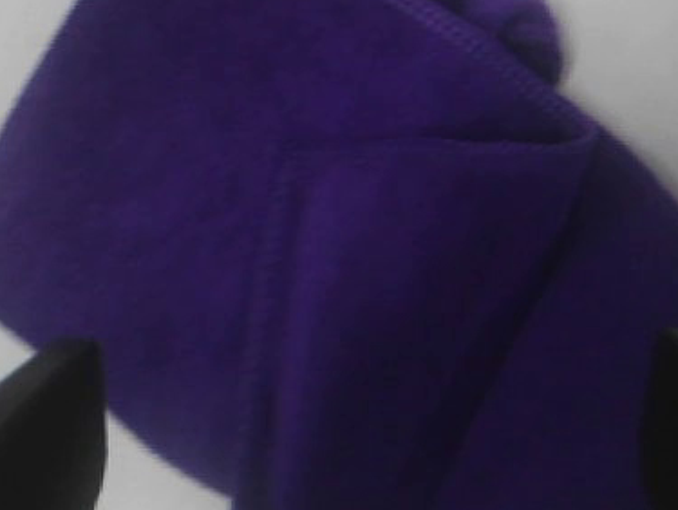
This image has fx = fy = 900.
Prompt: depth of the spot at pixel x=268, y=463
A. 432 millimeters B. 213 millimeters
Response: B

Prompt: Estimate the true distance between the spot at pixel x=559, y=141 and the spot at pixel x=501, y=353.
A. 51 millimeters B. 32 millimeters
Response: A

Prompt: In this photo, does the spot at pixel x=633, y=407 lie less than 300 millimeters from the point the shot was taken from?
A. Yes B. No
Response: A

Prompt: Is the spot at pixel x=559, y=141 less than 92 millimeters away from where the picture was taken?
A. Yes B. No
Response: B

